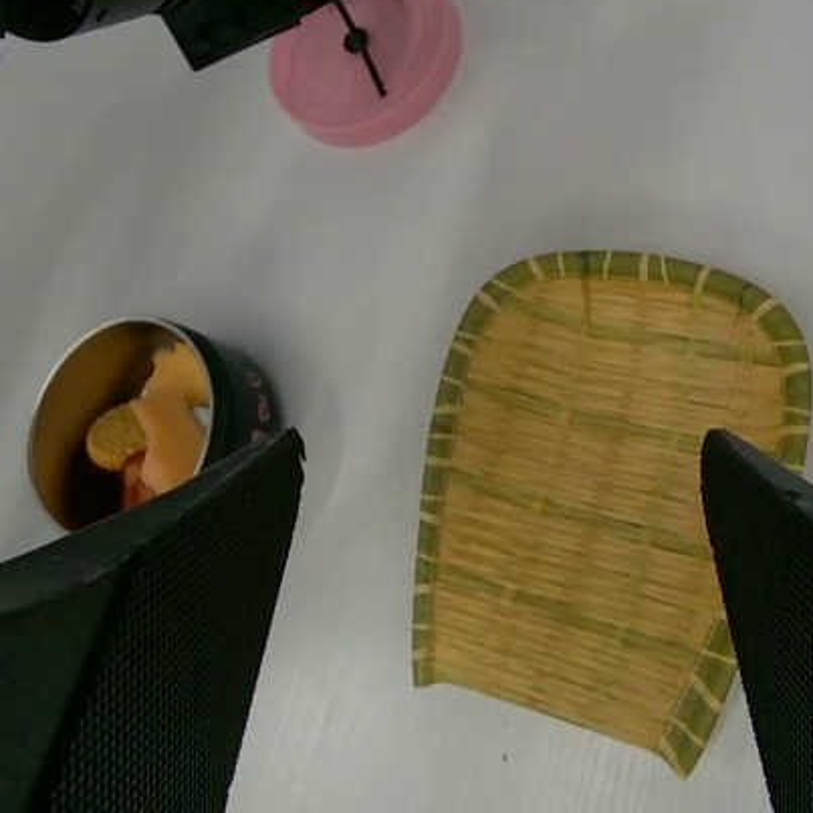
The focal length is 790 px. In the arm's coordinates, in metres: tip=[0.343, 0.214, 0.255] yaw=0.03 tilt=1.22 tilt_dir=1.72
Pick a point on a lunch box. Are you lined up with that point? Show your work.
Lunch box: pixel (245, 400)
Spot straight below the gripper: (656, 537)
Error right in the image ~ -0.203 m
Error up in the image ~ 0.071 m
Image right, in the arm's axes = (cos(yaw), sin(yaw)) = (cos(0.03), sin(0.03)) = (1.000, 0.030)
Image up, in the arm's axes = (-sin(yaw), cos(yaw)) = (-0.030, 1.000)
Move = error right * image right + error up * image up = -0.203 * (1.000, 0.030) + 0.071 * (-0.030, 1.000) = (-0.205, 0.065) m
Target = tip + move = (0.343, 0.214) + (-0.205, 0.065) = (0.138, 0.279) m
Distance to move = sqrt((-0.205)**2 + 0.065**2) = 0.215 m
Lined up (within 0.02 m)? 0.215 >= 0.02, so no
